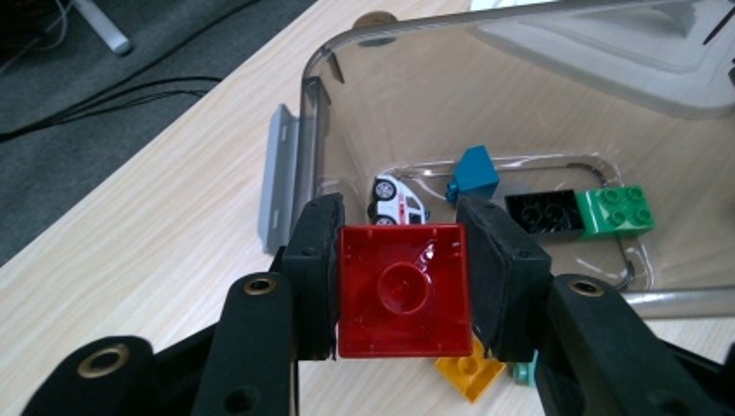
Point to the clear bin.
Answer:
[364, 104]

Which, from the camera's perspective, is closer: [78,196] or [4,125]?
[78,196]

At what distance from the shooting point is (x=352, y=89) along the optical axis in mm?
237

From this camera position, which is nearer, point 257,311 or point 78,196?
point 257,311

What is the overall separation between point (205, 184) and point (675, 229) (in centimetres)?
38.0

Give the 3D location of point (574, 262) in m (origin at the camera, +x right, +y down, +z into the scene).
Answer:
(0.149, 0.039, 0.269)

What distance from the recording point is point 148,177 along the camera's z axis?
14.01 inches

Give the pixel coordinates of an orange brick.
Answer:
[468,373]

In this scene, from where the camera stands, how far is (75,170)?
48.13 inches

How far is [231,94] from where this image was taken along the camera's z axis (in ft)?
1.266

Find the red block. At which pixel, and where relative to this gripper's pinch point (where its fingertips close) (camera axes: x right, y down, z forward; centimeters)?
(403, 290), offset (-0.1, 1.2, -2.6)

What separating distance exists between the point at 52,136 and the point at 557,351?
1703 mm

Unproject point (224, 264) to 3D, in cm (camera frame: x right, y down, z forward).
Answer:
(-11.7, 4.6, 30.7)

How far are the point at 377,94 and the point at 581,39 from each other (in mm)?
124

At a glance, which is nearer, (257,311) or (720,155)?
(257,311)

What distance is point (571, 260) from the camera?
0.270 m

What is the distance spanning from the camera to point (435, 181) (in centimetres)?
31.0

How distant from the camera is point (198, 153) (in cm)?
35.9

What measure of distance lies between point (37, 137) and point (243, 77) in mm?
1388

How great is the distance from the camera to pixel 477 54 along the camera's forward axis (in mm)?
228
